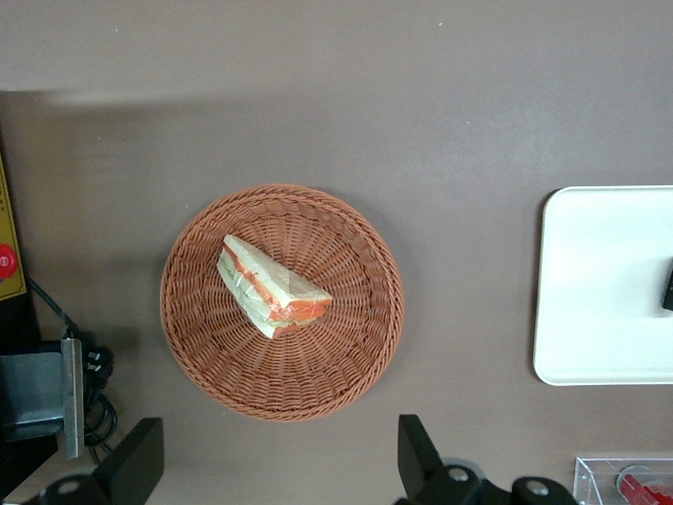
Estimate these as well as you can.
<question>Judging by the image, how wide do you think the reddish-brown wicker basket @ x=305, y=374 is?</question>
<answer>28.8 cm wide.</answer>
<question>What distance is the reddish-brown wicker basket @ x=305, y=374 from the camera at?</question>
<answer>54.0 cm.</answer>
